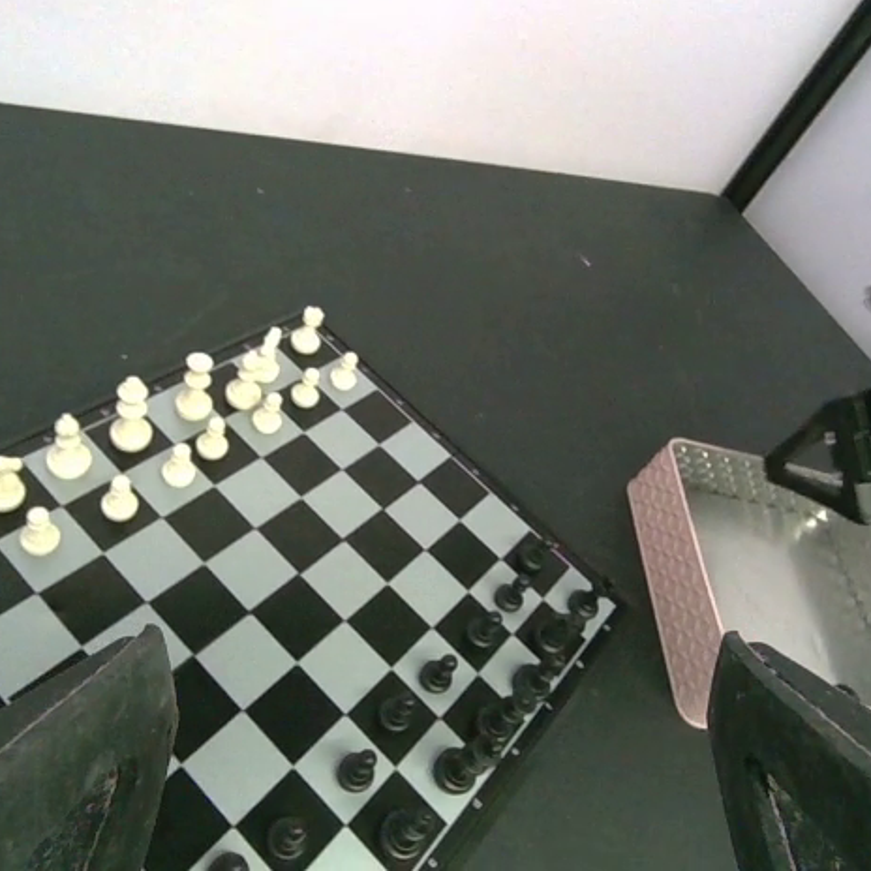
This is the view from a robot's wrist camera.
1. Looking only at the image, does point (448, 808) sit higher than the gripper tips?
no
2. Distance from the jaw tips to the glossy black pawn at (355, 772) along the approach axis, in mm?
136 mm
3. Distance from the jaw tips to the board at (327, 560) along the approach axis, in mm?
232 mm
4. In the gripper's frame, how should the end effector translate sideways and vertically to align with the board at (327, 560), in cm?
left 6.0 cm / down 14.9 cm
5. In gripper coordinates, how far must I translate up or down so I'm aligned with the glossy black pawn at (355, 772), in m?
down 0.185 m
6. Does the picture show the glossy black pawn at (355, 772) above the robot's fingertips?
no
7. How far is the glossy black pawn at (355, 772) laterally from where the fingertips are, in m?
left 0.037 m
